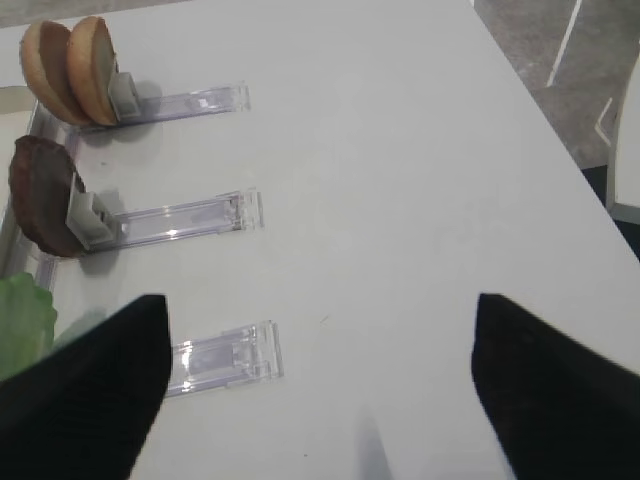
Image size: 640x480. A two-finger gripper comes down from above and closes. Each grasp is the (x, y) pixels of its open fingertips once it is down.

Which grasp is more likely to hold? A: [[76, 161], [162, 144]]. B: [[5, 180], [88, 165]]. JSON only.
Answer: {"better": "B", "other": "misses"}

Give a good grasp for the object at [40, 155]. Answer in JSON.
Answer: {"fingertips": [[2, 186], [88, 182]]}

